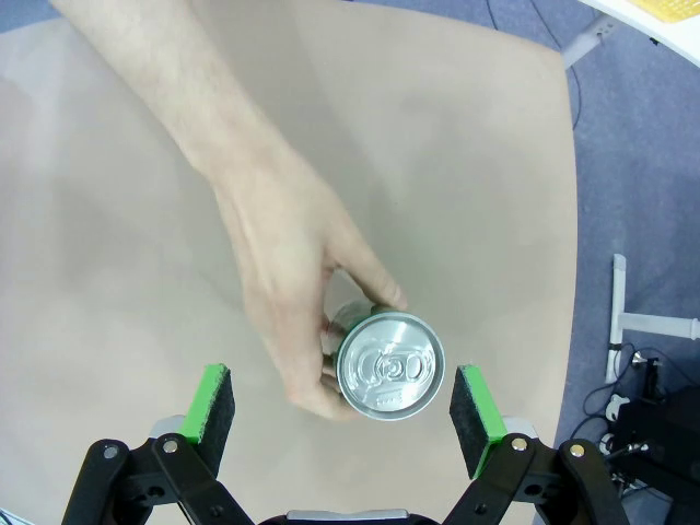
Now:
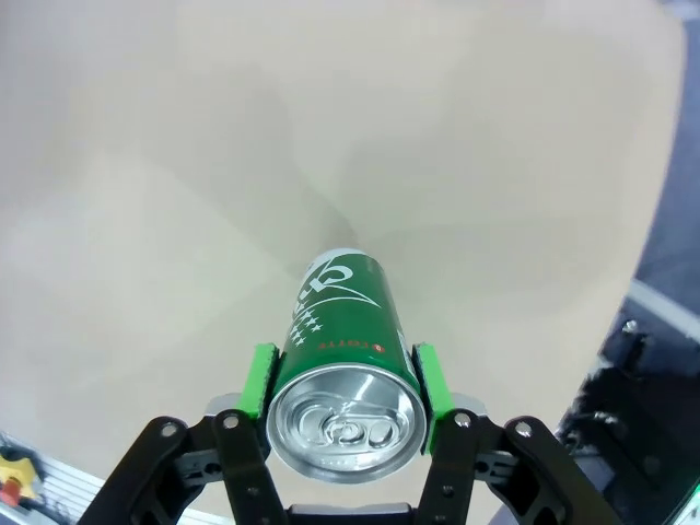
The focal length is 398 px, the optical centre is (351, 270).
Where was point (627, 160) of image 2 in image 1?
[532, 172]
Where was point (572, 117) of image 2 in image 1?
[473, 153]
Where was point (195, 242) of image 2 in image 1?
[195, 315]
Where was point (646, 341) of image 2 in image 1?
[659, 364]
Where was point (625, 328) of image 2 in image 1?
[635, 360]
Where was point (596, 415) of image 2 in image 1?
[630, 448]
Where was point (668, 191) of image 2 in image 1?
[634, 218]
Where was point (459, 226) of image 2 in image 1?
[403, 262]
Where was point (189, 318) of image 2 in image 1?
[198, 382]
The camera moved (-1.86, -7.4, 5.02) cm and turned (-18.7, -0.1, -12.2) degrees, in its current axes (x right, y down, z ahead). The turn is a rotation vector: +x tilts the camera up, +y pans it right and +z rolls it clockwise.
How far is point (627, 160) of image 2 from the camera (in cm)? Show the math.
In image 1: (532, 172)
Lens distortion: too large to triangulate
Estimated depth ~ 26.0 cm
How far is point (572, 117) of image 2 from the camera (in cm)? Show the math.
In image 1: (473, 153)
Lens distortion: too large to triangulate
Estimated depth ~ 24.8 cm
